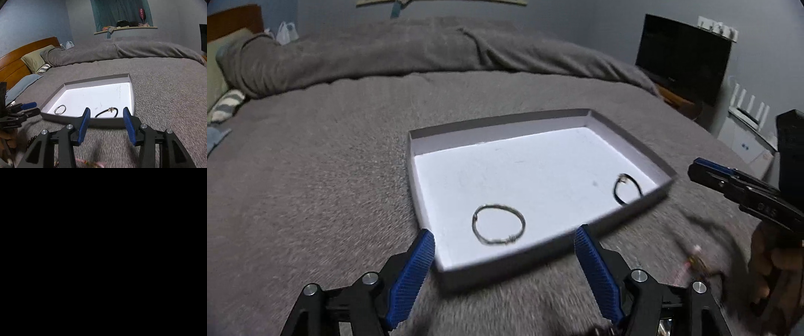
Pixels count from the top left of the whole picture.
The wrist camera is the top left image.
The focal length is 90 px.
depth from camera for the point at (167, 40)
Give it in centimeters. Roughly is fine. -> 154 centimeters
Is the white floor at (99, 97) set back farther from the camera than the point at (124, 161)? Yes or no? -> yes
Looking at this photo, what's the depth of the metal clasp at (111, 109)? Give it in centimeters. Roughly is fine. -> 22 centimeters
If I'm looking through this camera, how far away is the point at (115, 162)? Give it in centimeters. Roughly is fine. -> 10 centimeters
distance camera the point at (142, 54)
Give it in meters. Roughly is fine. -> 0.56 meters
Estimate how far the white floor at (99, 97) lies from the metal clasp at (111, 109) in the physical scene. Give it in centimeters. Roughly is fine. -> 7 centimeters
